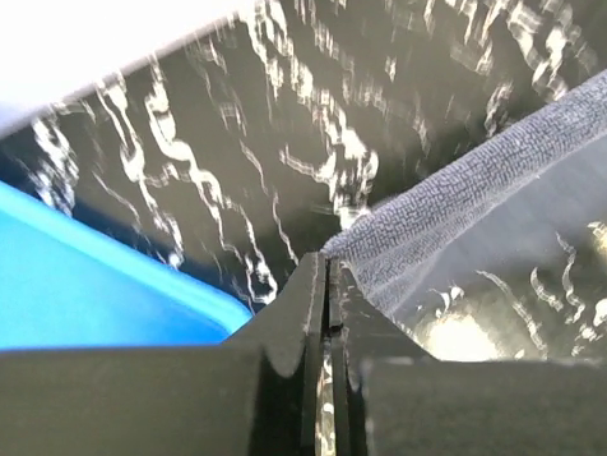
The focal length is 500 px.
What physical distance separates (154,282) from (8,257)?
9.05 inches

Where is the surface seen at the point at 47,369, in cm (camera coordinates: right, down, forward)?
(-1.8, 1.0, 3.6)

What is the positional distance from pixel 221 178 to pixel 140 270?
159 millimetres

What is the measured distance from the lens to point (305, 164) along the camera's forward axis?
18.14 inches

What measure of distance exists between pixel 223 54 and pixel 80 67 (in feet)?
0.439

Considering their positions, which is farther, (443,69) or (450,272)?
(443,69)

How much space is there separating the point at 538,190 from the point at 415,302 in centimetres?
15.0

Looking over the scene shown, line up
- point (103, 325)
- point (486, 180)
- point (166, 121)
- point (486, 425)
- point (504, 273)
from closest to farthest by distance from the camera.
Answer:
point (486, 425) → point (486, 180) → point (504, 273) → point (103, 325) → point (166, 121)

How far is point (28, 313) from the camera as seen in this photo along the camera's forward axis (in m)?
0.463

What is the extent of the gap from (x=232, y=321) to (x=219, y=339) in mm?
118

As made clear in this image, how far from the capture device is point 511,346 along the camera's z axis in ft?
1.351

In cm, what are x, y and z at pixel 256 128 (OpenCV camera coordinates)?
(-4.3, -9.5, 47.2)

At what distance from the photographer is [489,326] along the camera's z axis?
1.368ft

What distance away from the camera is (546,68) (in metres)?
0.449

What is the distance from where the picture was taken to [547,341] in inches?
16.13

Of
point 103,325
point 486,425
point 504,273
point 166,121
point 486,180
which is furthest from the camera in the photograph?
point 166,121

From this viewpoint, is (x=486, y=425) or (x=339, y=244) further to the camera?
(x=339, y=244)

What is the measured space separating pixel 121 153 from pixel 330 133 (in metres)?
0.201

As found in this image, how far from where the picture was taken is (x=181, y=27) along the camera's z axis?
0.485m

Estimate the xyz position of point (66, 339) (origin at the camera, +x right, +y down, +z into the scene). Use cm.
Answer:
(-20.8, 9.7, 45.5)

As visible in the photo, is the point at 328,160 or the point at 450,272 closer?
the point at 450,272

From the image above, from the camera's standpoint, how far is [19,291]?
1.534ft

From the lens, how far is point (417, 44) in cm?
46.8
